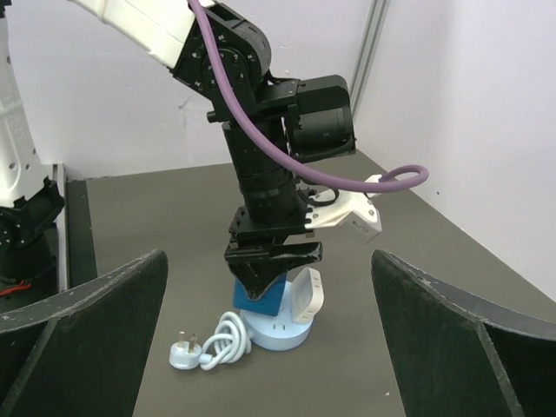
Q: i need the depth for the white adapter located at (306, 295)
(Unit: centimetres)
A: 42.9 centimetres
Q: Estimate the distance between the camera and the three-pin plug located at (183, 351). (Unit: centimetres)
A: 40.2 centimetres
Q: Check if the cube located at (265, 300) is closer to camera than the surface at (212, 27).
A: No
